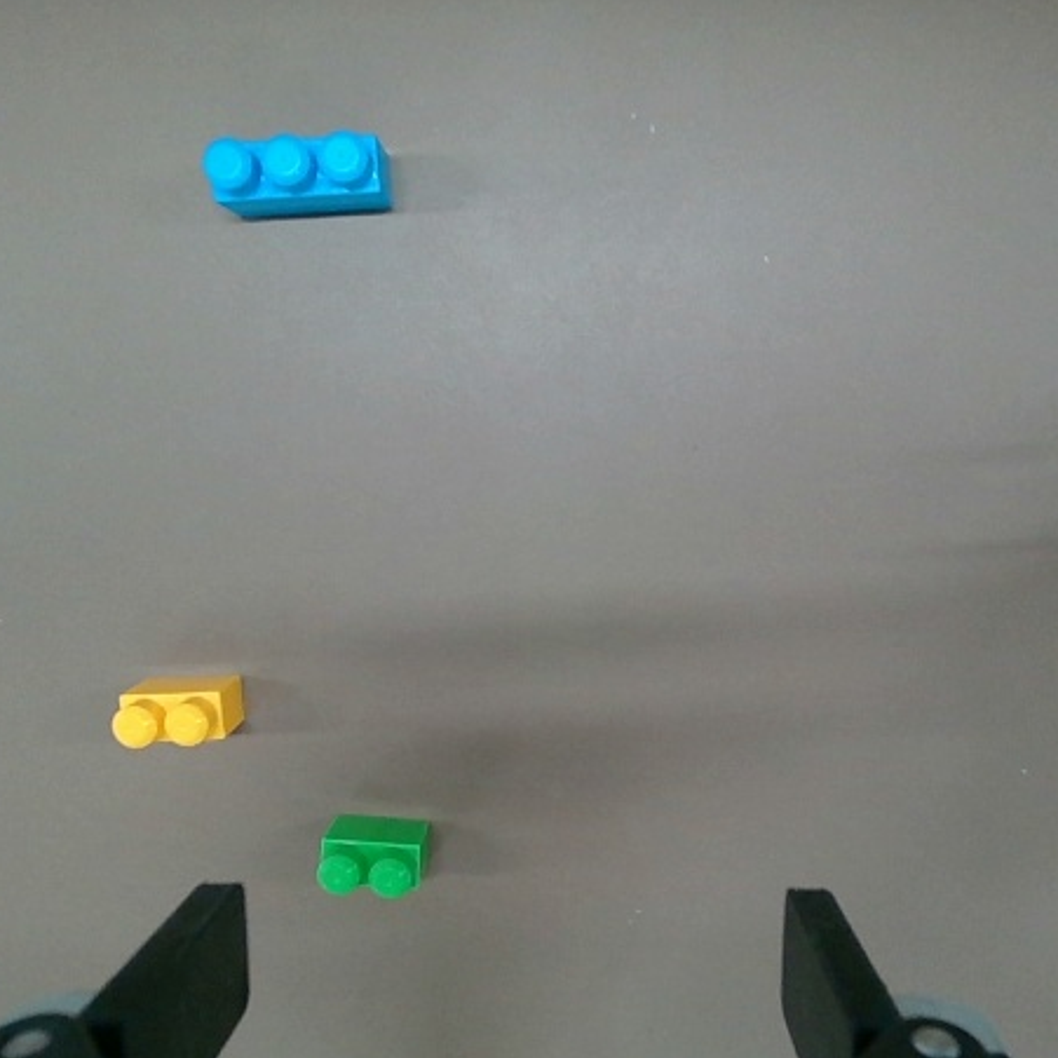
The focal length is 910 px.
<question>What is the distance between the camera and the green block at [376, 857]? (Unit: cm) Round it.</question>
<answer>57 centimetres</answer>
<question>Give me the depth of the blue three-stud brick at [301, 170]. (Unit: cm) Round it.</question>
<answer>50 centimetres</answer>
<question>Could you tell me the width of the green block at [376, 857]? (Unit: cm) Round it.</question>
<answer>7 centimetres</answer>
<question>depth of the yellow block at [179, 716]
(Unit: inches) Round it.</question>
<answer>21 inches</answer>
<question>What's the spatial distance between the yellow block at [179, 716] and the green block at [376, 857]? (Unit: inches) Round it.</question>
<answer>6 inches</answer>
